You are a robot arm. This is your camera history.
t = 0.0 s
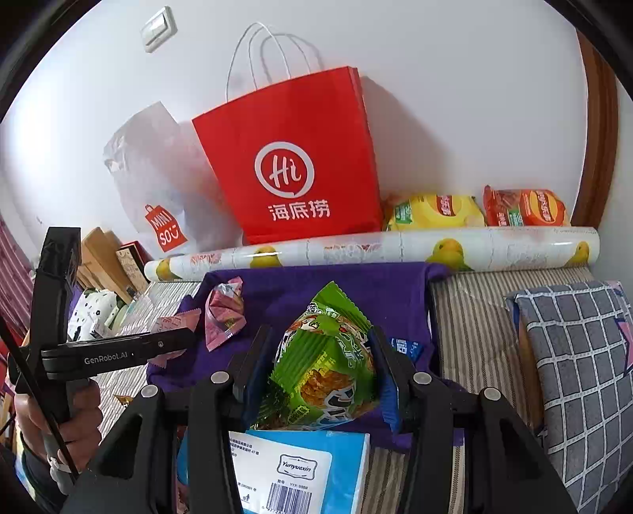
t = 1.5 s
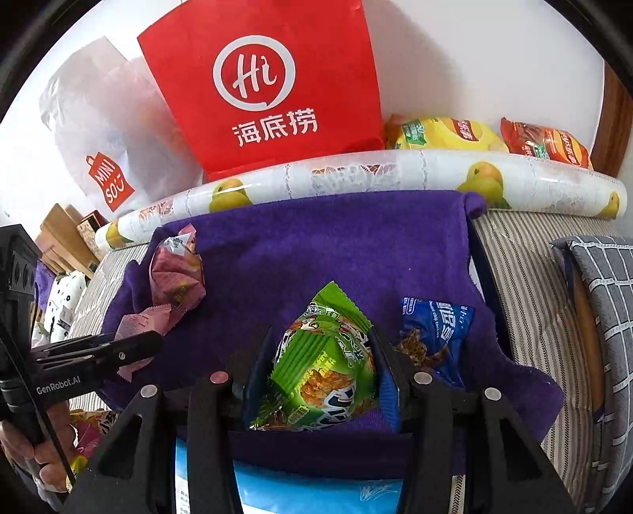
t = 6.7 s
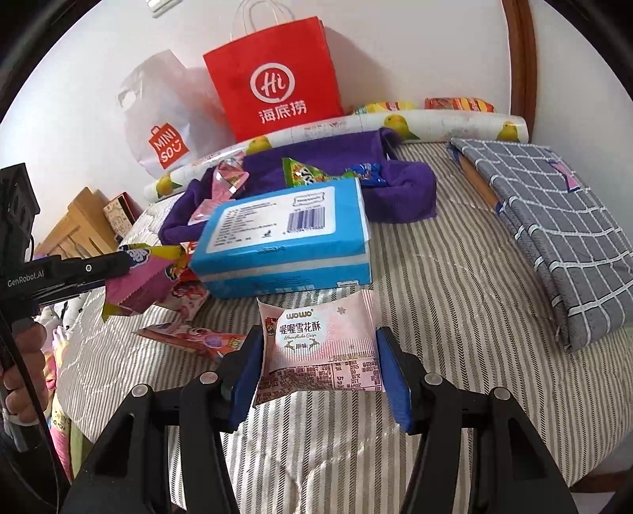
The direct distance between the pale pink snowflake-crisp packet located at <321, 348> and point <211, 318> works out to 16.0 cm.
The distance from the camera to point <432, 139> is 36.8 cm.
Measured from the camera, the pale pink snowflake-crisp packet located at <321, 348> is 10.4 cm away.
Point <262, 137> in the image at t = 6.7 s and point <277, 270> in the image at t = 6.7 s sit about 32.0 cm from each other.
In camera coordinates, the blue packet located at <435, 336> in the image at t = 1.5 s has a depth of 13.5 cm.
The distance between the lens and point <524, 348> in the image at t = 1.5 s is 13.0 cm.
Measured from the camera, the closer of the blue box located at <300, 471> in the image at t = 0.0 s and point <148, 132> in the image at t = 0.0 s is the blue box located at <300, 471> in the image at t = 0.0 s.
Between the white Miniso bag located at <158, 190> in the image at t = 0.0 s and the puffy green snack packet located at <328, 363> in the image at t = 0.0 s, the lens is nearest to the puffy green snack packet.
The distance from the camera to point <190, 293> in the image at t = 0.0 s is 41.7 cm.
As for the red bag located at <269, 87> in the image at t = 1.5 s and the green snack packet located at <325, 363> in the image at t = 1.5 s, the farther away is the red bag.
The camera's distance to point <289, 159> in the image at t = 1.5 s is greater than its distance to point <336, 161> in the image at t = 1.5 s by 4.7 cm.
